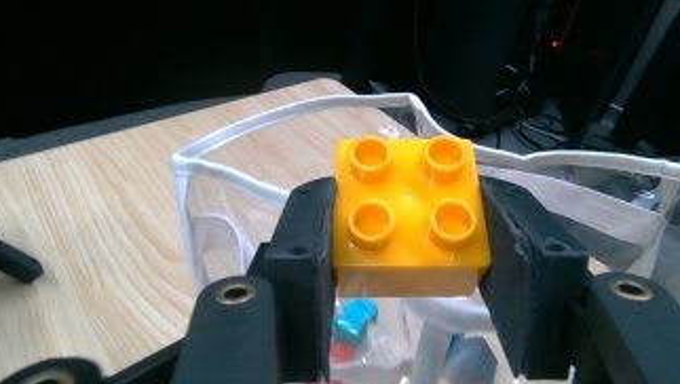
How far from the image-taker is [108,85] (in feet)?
4.659

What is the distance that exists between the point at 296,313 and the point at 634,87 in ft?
7.074

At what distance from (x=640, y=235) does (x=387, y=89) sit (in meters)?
1.584

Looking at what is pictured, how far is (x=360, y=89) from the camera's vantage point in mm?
1741

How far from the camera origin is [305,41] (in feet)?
5.488

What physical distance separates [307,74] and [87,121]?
0.757m

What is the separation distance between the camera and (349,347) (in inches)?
13.71

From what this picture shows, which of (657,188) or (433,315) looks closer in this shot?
(433,315)

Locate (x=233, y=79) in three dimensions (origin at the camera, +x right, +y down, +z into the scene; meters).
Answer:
(-0.370, -0.396, 1.623)

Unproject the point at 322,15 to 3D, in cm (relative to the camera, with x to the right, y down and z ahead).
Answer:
(-6.2, -63.5, 164.2)

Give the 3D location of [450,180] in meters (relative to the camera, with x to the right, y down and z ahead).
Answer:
(0.025, -0.003, 0.101)

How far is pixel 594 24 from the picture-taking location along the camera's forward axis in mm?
1698

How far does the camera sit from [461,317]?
155mm

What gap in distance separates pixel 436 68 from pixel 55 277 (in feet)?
4.961

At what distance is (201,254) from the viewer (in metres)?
0.279

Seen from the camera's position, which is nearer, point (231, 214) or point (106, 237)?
point (231, 214)

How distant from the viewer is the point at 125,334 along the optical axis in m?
0.360

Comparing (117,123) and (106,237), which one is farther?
(117,123)

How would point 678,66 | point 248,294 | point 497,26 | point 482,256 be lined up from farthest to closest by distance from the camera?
1. point 678,66
2. point 497,26
3. point 482,256
4. point 248,294

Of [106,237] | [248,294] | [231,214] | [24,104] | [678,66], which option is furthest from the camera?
[678,66]

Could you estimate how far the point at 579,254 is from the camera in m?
0.069

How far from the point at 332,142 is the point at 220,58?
3.646 ft

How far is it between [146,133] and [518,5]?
1.272 metres
